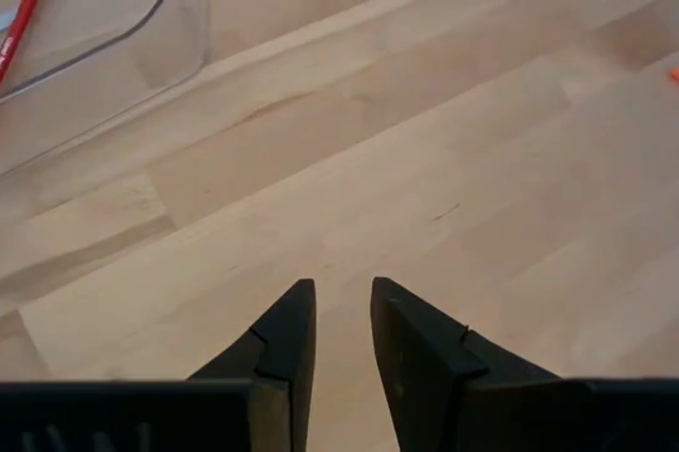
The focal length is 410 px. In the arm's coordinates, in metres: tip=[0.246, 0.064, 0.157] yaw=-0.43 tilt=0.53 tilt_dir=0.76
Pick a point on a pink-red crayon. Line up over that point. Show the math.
Pink-red crayon: at (4, 50)
Spot straight below the gripper: (266, 292)
Error right in the image ≈ -0.169 m
Error up in the image ≈ 0.152 m
Image right, in the arm's axes = (cos(yaw), sin(yaw)) = (cos(-0.43), sin(-0.43)) = (0.909, -0.417)
Image up, in the arm's axes = (-sin(yaw), cos(yaw)) = (0.417, 0.909)
Move = error right × image right + error up × image up = -0.169 × (0.909, -0.417) + 0.152 × (0.417, 0.909) = (-0.090, 0.209) m
Target = tip + move = (0.246, 0.064) + (-0.090, 0.209) = (0.156, 0.273) m
Length of the move = √((-0.090)² + 0.209²) = 0.228 m
Lined up before the move (within 0.02 m)? 0.228 ≥ 0.02, so no
